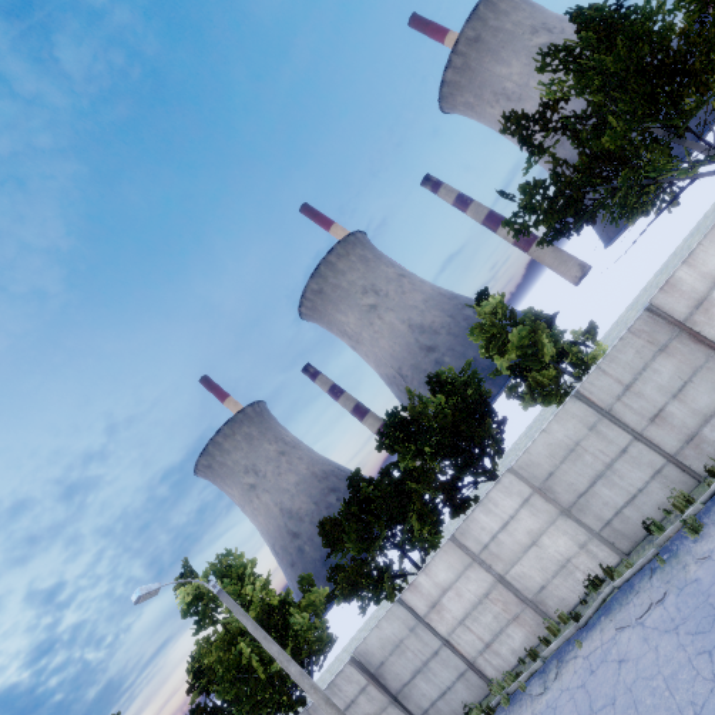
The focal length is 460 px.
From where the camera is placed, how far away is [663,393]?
1221 centimetres

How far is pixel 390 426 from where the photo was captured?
1917 cm

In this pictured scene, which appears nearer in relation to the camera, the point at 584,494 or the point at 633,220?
the point at 584,494

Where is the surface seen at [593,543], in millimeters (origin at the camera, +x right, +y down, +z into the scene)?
(6585, 5163, 13253)

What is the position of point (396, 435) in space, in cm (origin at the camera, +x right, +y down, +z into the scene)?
(158, 312, 1885)

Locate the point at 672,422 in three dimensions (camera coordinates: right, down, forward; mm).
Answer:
(8205, 1651, 12240)

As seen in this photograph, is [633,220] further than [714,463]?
Yes

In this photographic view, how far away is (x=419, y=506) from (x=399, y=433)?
2875 millimetres

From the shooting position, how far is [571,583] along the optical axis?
13.5 metres

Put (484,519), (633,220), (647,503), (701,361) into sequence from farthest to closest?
(633,220)
(484,519)
(647,503)
(701,361)

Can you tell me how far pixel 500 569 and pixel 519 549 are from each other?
874 mm

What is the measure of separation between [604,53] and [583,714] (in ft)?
59.4

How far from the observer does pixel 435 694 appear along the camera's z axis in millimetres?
15293

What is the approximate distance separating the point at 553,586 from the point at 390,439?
7352mm

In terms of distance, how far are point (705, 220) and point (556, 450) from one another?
93.3 ft

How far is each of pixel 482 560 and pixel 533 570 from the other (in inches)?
56.8

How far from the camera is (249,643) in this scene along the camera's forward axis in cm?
1834

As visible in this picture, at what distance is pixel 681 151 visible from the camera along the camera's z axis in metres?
67.8

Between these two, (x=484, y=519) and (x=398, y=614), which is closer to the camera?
(x=484, y=519)

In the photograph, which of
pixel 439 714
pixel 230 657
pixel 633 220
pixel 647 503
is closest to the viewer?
pixel 647 503

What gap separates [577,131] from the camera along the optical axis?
53.5 feet

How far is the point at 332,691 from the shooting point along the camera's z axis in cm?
1629

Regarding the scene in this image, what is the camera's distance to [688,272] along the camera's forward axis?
1180 centimetres
